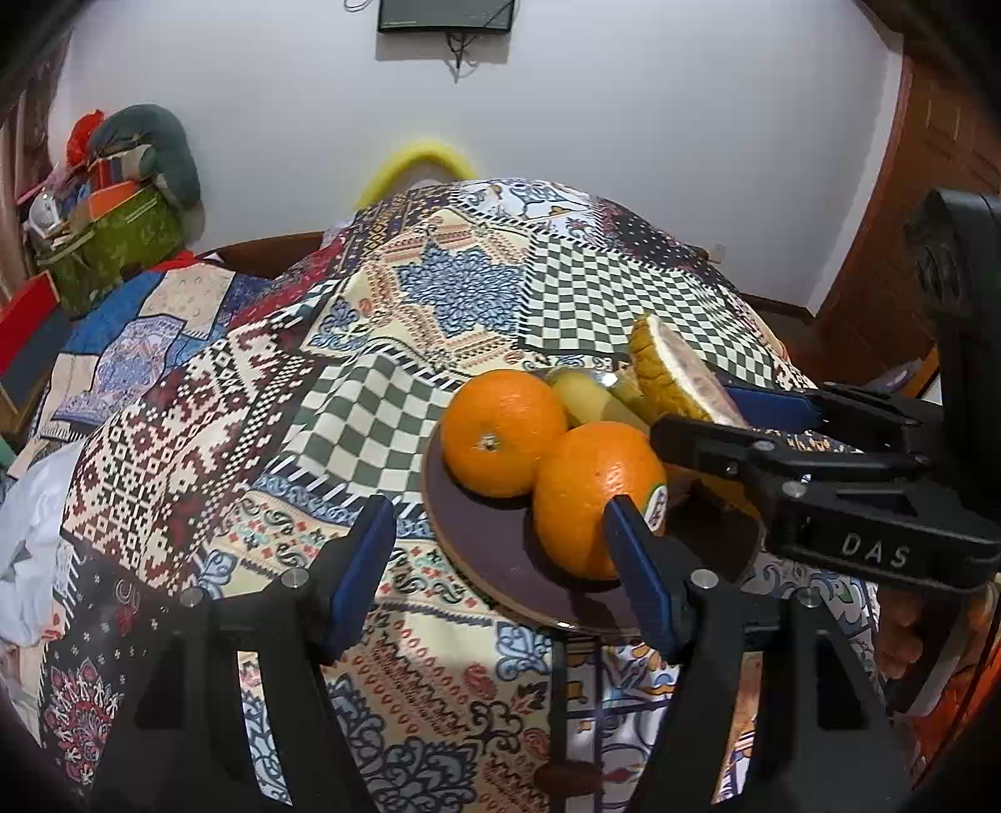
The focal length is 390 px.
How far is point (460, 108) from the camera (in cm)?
96.2
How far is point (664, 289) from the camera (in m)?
0.404
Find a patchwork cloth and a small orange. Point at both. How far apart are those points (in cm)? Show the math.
Patchwork cloth: pixel (220, 481), depth ≈ 16.5 cm
Small orange: pixel (498, 424), depth ≈ 17.2 cm
Gap across the image ≈ 15.5 cm
Depth gap = 17.2 - 16.5 = 0.7 cm
Straight-line distance = √(gap across the image² + depth gap²) = √(15.5² + 0.7²) = 15.5 cm
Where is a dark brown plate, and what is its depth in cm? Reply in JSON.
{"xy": [488, 537], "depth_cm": 17.1}
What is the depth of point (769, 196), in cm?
121.1
